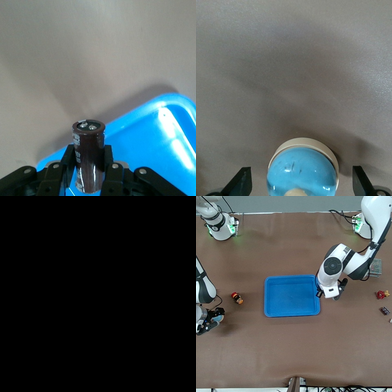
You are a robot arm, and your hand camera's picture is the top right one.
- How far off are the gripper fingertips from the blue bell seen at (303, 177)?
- My estimate: 39 mm.
